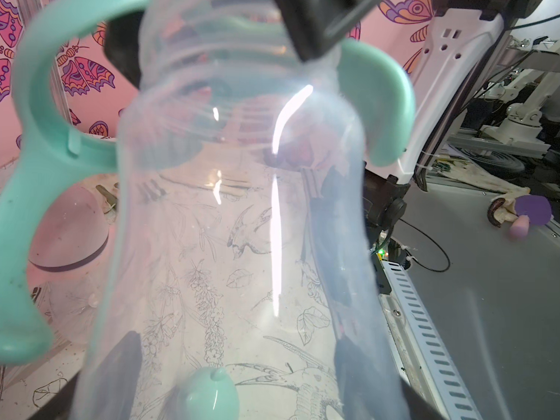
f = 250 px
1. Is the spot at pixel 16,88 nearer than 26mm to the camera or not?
No.
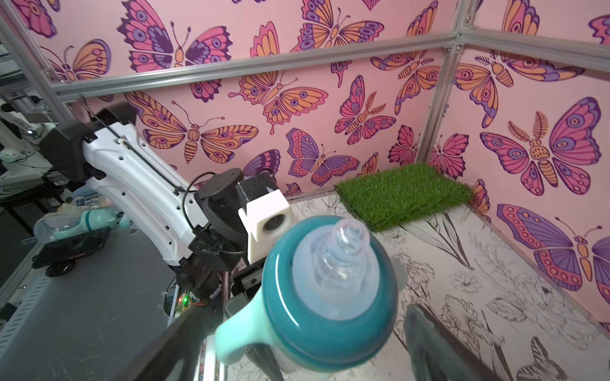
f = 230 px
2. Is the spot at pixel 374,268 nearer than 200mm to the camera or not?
Yes.
